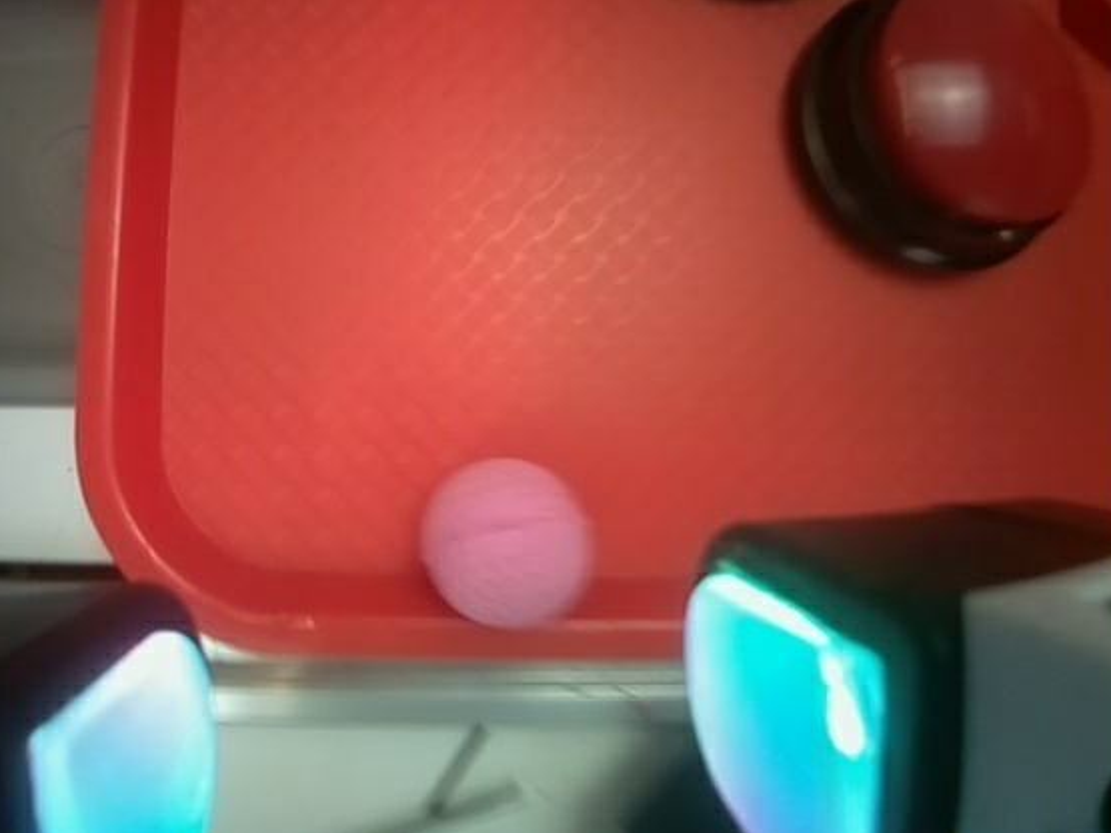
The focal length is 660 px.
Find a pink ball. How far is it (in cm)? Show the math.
Pixel: (507, 539)
Edges: (421, 544), (593, 544)
Size in pixels = 593 - 421 = 172 px
True size: about 4.3 cm
Depth = focal length * true size / size in pixels = 660 * 4.3 / 172 = 16.5 cm
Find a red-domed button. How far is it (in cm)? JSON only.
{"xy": [971, 109], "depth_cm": 16.8}
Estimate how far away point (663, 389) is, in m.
0.20
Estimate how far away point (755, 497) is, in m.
0.20
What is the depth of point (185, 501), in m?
0.19
